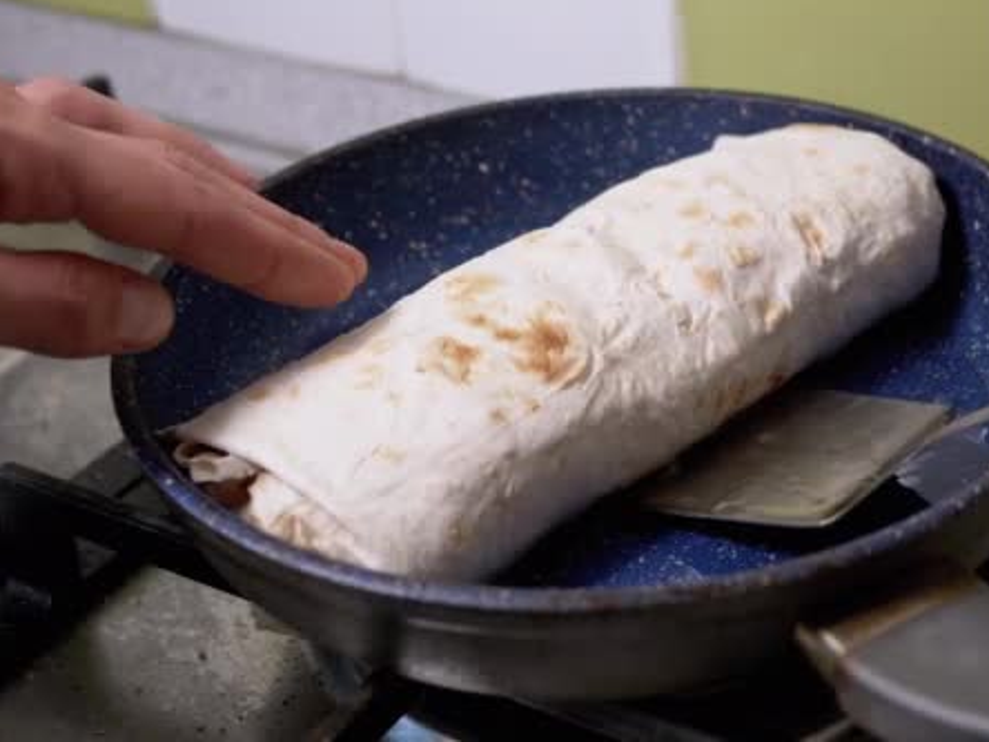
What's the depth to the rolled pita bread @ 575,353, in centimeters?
Approximately 58.3 cm.
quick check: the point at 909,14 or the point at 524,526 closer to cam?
The point at 524,526 is the nearer one.
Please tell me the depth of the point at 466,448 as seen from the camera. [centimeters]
I'd say 55.8 cm.
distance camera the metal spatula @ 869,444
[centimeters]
That's 59.5 cm.
